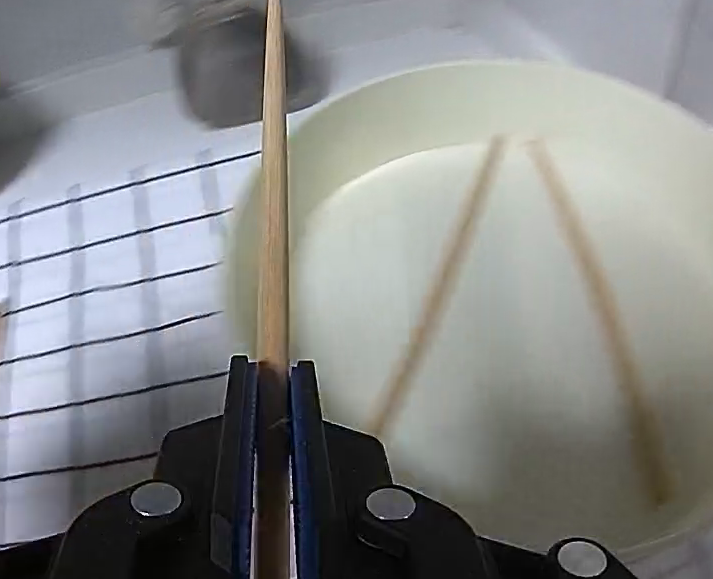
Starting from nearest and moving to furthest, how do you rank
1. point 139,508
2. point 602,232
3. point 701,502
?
1. point 139,508
2. point 701,502
3. point 602,232

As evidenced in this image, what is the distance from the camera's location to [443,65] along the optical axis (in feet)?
1.14

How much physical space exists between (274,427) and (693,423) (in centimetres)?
23.4

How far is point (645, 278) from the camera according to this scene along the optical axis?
31.4cm

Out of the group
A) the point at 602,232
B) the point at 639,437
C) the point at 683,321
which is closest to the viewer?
the point at 639,437

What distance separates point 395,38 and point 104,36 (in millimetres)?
258

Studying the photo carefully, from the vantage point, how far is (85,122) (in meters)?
0.48

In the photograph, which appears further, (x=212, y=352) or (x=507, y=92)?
(x=507, y=92)

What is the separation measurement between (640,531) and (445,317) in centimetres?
14.2

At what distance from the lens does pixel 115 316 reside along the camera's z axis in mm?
343

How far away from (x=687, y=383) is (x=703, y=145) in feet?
0.45

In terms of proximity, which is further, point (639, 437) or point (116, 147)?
point (116, 147)

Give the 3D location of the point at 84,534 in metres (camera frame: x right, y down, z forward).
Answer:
(-0.032, 0.031, 0.065)

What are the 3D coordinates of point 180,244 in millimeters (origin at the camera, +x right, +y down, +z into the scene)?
(-110, -28, 375)

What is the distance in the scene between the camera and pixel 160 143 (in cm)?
45.0

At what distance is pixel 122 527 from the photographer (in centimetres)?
6.7

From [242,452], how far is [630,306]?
270mm

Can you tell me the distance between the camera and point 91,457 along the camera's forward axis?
0.29 metres

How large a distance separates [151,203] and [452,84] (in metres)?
0.21

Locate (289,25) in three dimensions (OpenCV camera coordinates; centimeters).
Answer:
(-5.3, -22.5, 49.1)

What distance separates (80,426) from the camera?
298 mm

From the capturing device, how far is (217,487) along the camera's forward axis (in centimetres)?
7.9

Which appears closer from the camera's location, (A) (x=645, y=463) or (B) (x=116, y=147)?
(A) (x=645, y=463)
